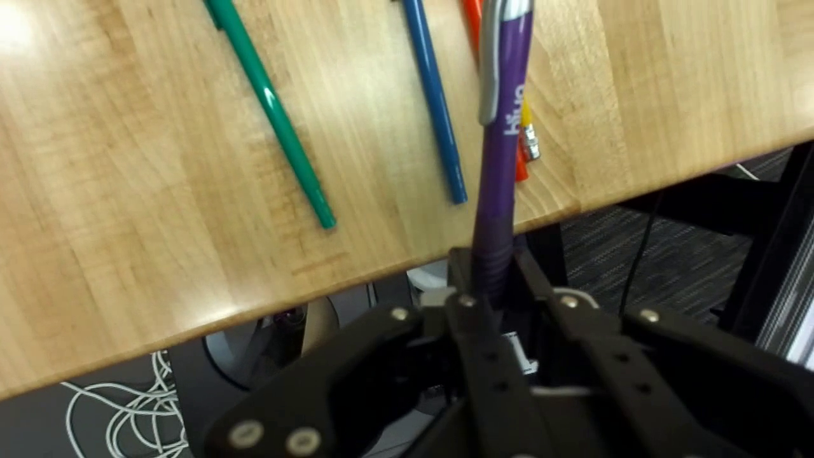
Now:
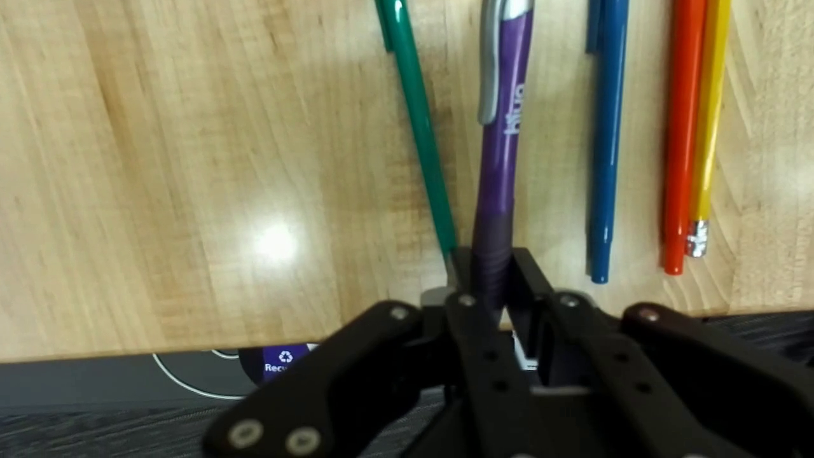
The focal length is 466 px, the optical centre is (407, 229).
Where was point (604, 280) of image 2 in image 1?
[465, 200]
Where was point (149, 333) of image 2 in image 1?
[32, 363]
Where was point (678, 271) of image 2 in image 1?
[524, 177]
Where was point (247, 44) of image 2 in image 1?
[84, 46]
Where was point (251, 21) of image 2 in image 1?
[84, 23]
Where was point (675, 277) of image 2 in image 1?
[522, 182]
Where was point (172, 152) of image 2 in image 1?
[25, 163]
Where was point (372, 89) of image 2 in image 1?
[212, 66]
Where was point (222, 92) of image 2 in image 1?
[68, 95]
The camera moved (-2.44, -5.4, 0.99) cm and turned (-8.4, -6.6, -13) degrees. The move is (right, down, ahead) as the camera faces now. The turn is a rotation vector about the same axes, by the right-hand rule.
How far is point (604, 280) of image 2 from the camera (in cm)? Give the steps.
Same point in image 1: (465, 200)
Lens distortion: small
Without the rotation = (465, 200) rotated by (8.4, 6.6, 13) degrees = (535, 150)
Disparity in y = 150 - 280 = -130 px
Pixels from centre = 150 - 229 = -79 px
Depth = (focal length * move down - pixels from centre * move ahead) / disparity = (466 * (-5.4) - (-79) * 0.99) / (-130) = (-2516.4 - (-78.21)) / (-130) = -2438.19 / (-130) = 18.8 cm
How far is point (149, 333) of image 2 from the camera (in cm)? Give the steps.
Same point in image 1: (32, 363)
Lens distortion: small
Without the rotation = (32, 363) rotated by (8.4, 6.6, 13) degrees = (108, 212)
Disparity in y = 212 - 333 = -121 px
Pixels from centre = 212 - 229 = -17 px
Depth = (focal length * move down - pixels from centre * move ahead) / disparity = (466 * (-5.4) - (-17) * 0.99) / (-121) = (-2516.4 - (-16.83)) / (-121) = -2499.57 / (-121) = 20.7 cm
